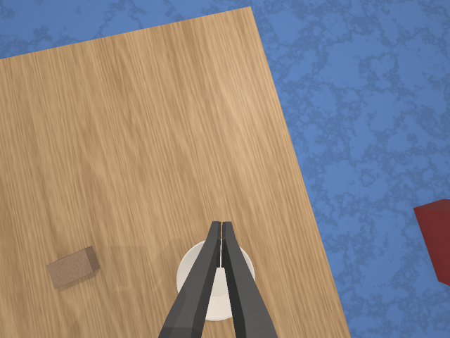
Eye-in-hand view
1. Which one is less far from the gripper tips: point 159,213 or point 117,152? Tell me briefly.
Point 159,213 is nearer.
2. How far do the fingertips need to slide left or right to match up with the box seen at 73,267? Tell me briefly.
Roughly 27.4 centimeters to the left for the box.
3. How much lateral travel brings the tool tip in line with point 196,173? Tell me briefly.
About 5.6 centimeters to the left, I think.
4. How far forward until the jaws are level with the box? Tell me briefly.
18.4 centimeters more.
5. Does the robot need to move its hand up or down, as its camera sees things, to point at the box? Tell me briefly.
Go down.
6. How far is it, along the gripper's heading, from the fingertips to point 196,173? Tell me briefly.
Estimated 27.3 centimeters.
